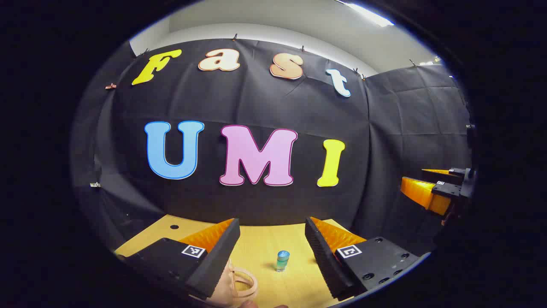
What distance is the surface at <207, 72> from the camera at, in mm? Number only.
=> 541
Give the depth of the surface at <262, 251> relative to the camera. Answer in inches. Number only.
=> 17.1
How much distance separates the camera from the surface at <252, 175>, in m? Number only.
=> 0.617
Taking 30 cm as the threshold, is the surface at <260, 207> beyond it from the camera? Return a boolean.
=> true
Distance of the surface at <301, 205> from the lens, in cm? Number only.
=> 66.6
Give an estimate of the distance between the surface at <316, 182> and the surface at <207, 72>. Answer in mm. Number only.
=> 885
